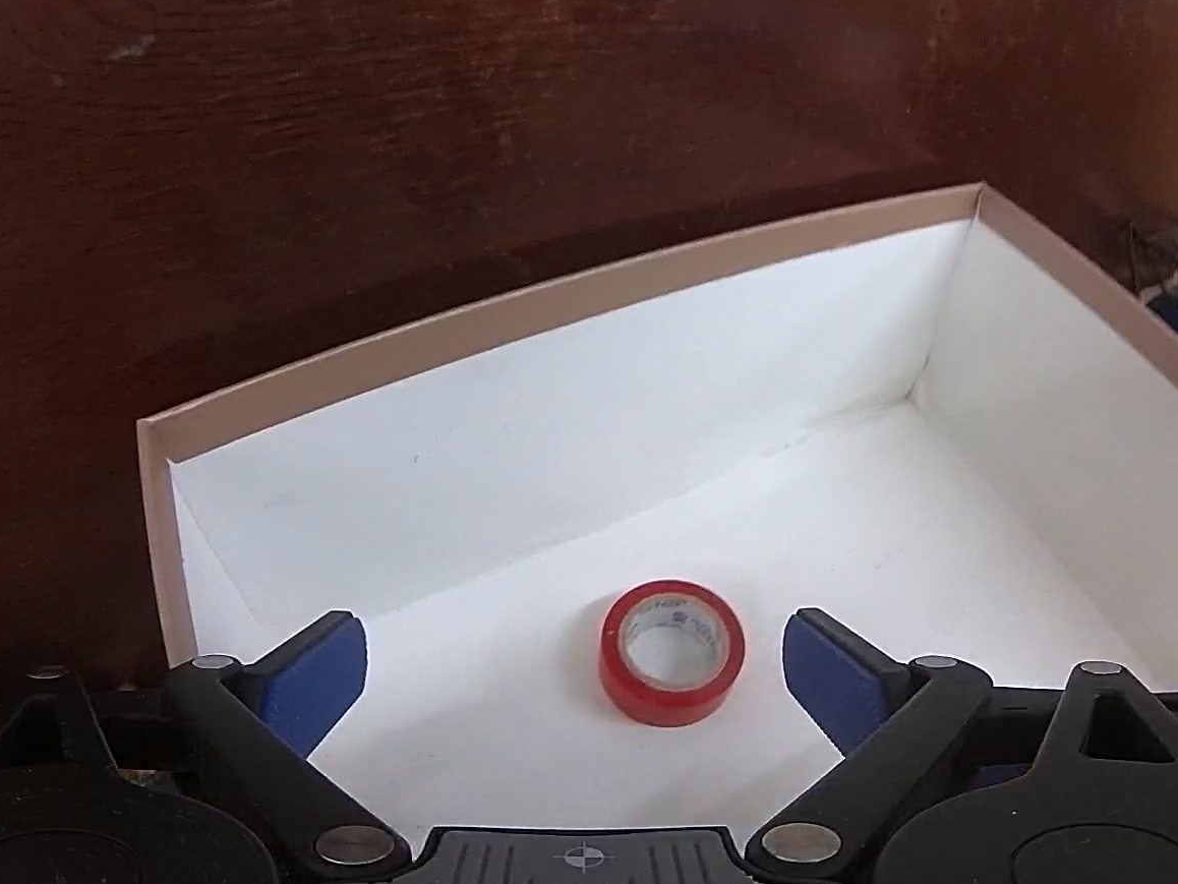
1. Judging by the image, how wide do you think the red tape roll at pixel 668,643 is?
4.7 centimeters wide.
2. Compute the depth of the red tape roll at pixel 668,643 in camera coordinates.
That's 25.0 centimeters.
